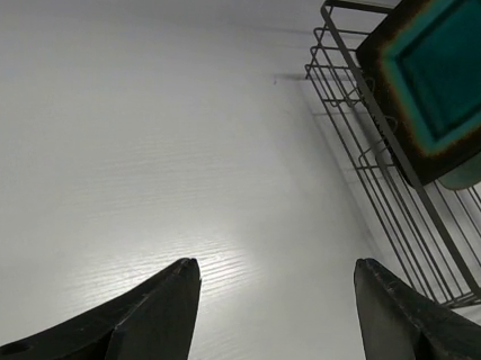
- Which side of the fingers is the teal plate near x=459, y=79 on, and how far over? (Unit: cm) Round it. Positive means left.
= -19
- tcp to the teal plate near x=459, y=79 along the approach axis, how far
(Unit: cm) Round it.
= 33
